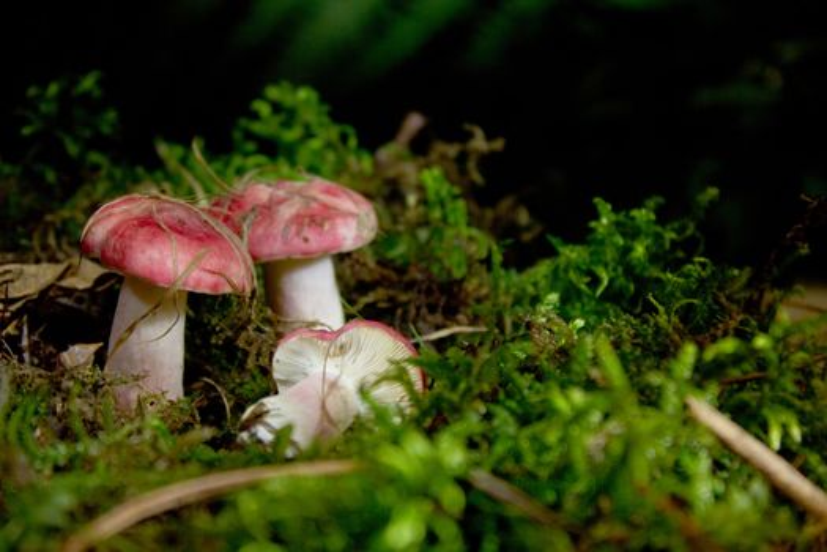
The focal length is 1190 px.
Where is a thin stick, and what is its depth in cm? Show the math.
Location: (451, 331)
Edge pixels: (413, 339), (487, 328)
Apparent span = √((487 − 413)² + (339 − 328)²) = 75 px
Physical span ≈ 2.3 cm
Depth = focal length × physical span ÷ apparent span = 1190 × 2.3 ÷ 75 = 36.5 cm
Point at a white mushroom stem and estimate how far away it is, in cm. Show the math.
Location: (147, 343)
Edge pixels: (131, 410), (152, 284)
Apparent span = √((152 − 131)² + (410 − 284)²) = 128 px
Physical span ≈ 3.7 cm
Depth = focal length × physical span ÷ apparent span = 1190 × 3.7 ÷ 128 = 34.4 cm
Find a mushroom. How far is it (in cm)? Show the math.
Location: (159, 286)
Edge pixels: (131, 410), (172, 199)
Apparent span = √((172 − 131)² + (410 − 199)²) = 215 px
Physical span ≈ 6.1 cm
Depth = focal length × physical span ÷ apparent span = 1190 × 6.1 ÷ 215 = 33.8 cm
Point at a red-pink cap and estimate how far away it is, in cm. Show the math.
Location: (167, 245)
Edge pixels: (89, 221), (252, 272)
Apparent span = √((252 − 89)² + (272 − 221)²) = 171 px
Physical span ≈ 4.7 cm
Depth = focal length × physical span ÷ apparent span = 1190 × 4.7 ÷ 171 = 32.7 cm
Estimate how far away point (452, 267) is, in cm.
42.8
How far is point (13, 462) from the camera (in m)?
0.275
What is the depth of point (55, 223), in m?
0.452
